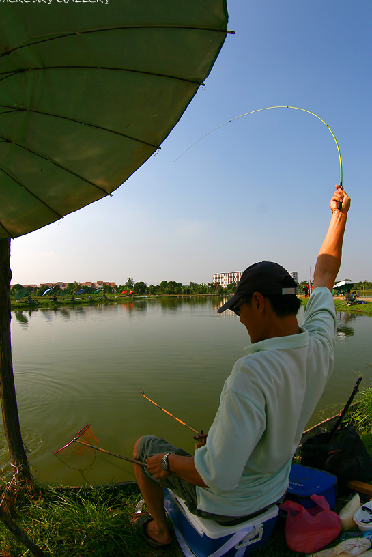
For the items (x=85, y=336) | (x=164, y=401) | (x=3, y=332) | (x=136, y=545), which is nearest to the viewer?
(x=136, y=545)

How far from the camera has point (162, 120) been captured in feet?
5.61

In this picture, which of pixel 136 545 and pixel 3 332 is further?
pixel 3 332

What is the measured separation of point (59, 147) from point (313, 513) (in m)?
2.64

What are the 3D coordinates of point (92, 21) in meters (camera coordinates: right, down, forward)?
(-0.37, -1.02, 1.34)

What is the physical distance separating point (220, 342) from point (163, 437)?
7.53 meters

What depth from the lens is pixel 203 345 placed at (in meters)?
11.2

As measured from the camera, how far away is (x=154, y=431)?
15.3 feet

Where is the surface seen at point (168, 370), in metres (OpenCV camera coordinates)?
(-0.41, 2.22, 7.91)

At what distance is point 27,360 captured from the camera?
30.5 feet

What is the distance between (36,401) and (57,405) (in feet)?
1.59

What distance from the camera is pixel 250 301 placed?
144cm

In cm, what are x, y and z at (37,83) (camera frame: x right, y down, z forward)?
(-68, -89, 154)

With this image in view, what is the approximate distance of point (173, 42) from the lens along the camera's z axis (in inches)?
57.0

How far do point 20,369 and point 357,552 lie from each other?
828 cm

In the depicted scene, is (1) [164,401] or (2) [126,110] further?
(1) [164,401]

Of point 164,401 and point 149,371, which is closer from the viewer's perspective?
point 164,401

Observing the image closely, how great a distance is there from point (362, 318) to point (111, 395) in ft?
66.8

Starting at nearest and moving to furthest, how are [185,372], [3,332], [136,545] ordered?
[136,545]
[3,332]
[185,372]

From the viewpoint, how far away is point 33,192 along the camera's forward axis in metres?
2.03

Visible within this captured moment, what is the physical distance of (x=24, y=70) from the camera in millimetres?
1462

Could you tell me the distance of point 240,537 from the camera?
1.59 m

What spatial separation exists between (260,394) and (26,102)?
66.8 inches
